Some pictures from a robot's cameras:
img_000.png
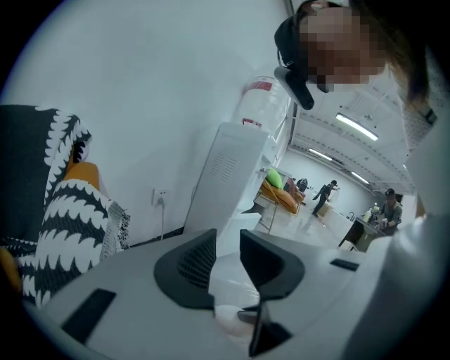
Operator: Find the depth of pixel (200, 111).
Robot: About 16.2 inches
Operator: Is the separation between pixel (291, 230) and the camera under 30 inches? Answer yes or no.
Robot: No
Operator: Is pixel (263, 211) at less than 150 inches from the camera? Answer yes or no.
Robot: Yes
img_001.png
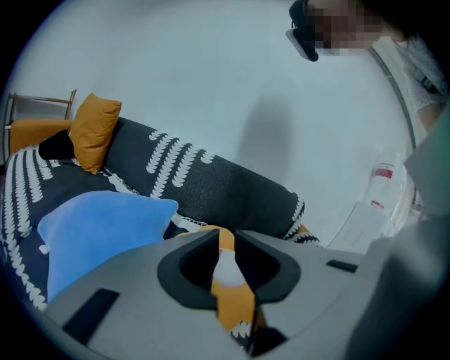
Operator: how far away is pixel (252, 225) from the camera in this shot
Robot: About 15.6 inches
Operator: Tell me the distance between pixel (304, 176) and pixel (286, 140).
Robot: About 7.9 inches
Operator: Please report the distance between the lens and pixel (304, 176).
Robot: About 17.9 inches
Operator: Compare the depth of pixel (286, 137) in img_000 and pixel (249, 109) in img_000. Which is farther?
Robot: Pixel (286, 137) in img_000
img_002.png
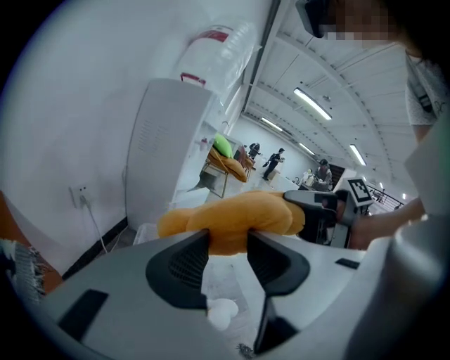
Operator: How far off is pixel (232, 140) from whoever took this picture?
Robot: About 54.8 inches
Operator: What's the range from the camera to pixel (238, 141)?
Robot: About 55.0 inches
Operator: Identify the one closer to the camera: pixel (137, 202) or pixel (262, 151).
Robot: Pixel (137, 202)
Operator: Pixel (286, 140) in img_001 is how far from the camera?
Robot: About 16.7 inches
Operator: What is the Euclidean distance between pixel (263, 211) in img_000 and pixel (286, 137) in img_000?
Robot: About 143.2 inches
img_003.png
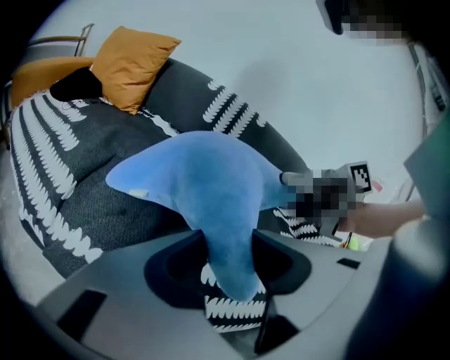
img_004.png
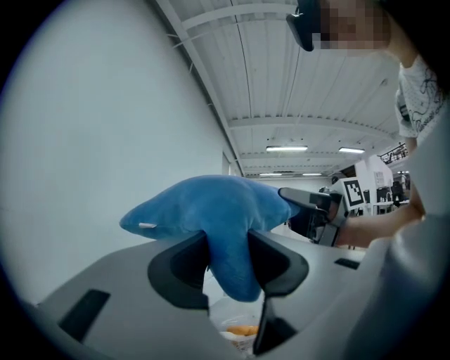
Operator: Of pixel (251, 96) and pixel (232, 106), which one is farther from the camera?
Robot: Pixel (232, 106)
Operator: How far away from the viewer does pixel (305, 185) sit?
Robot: About 204.9 inches
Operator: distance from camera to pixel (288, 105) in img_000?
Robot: About 20.9 inches
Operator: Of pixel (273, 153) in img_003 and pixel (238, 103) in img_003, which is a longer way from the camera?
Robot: Pixel (273, 153) in img_003
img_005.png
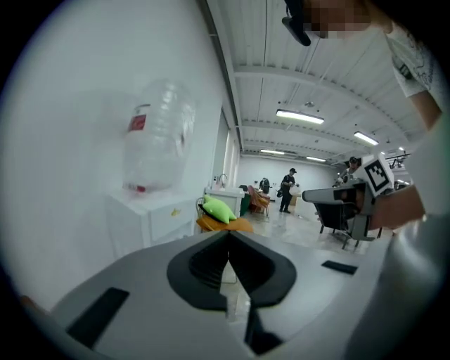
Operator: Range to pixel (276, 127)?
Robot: About 117.3 inches
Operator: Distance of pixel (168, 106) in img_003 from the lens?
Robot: About 14.6 inches
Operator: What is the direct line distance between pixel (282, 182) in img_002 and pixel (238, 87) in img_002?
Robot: About 140.5 inches
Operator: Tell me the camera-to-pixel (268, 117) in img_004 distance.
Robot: About 76.6 inches
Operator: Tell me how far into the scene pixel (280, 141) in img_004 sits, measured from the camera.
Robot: About 112.2 inches
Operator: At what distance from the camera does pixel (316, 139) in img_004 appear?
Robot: About 97.6 inches
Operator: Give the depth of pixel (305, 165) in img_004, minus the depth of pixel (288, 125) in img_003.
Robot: 165.4 inches
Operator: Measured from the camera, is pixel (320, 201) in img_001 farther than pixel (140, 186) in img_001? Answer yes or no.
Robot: Yes
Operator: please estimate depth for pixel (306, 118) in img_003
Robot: About 16.5 inches
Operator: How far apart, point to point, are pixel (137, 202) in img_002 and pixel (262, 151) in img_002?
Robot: About 232.0 inches
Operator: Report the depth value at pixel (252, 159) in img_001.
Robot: About 17.6 inches
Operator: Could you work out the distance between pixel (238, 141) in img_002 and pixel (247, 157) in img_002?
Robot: About 72.2 inches
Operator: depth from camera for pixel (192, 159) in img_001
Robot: About 15.2 inches
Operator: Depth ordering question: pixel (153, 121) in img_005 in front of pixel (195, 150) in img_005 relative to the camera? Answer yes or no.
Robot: Yes
